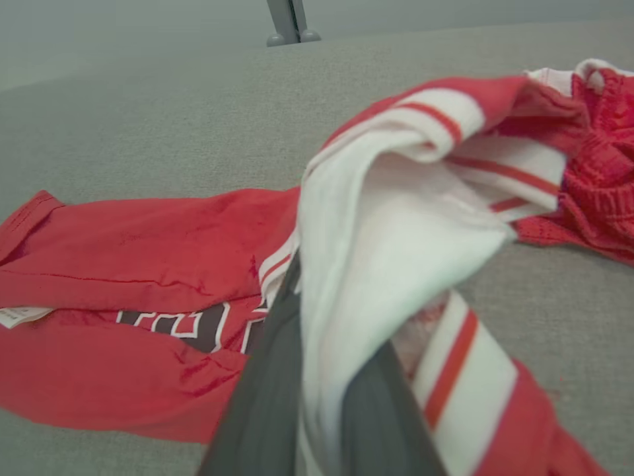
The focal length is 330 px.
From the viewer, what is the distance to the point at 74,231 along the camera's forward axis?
0.233 meters

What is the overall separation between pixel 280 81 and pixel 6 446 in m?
0.346

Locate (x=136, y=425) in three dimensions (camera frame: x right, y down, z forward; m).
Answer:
(-0.098, 0.102, 0.175)

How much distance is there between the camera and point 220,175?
0.256 meters

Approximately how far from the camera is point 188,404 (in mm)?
171

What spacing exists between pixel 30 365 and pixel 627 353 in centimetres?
33.8

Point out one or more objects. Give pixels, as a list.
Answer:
- white cloth [387,252]

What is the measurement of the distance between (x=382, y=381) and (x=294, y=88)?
0.978ft

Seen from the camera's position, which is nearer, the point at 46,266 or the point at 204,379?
the point at 204,379

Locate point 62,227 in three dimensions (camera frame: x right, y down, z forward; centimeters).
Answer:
(-18.6, -0.8, 23.6)

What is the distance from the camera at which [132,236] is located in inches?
8.75

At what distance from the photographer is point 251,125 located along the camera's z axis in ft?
0.930

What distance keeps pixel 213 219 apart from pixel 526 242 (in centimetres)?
19.6

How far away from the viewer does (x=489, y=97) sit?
77mm

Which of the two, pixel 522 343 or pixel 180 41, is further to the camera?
pixel 180 41

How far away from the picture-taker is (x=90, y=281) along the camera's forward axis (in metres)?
0.206

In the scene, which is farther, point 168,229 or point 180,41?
point 180,41

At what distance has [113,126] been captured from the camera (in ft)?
1.075
